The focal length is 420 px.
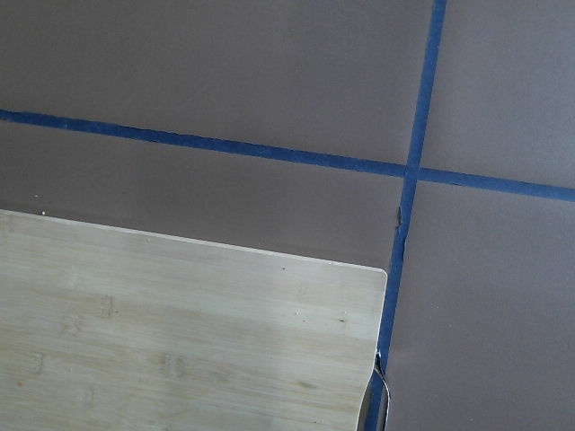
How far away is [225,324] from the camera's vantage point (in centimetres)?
32.7

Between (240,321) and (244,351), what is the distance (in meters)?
0.024

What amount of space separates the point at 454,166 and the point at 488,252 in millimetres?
74

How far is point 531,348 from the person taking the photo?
1.085 feet

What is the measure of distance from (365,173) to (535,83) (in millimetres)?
150

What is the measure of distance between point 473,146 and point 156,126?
0.834 ft

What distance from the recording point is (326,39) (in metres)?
0.331

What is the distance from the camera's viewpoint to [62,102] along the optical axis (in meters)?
0.341

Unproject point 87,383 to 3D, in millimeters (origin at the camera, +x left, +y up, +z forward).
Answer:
(161, -136, 333)

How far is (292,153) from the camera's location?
0.334 meters

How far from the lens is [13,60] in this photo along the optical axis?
342mm

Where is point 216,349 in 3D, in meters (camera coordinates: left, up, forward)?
(0.057, -0.107, 0.328)

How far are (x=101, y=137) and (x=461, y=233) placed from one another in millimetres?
300

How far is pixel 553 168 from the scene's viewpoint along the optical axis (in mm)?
326

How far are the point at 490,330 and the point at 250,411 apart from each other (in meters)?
0.201

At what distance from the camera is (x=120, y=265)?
33.0 cm

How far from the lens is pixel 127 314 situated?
1.082ft

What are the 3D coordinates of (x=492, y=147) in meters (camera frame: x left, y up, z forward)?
(-0.161, 0.052, 0.327)
